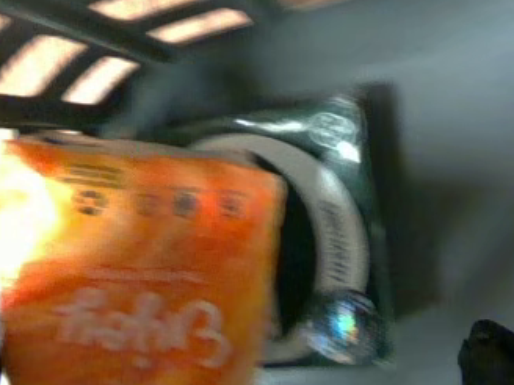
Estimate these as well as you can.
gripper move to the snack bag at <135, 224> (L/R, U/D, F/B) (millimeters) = left 15 / up 24 / forward 7
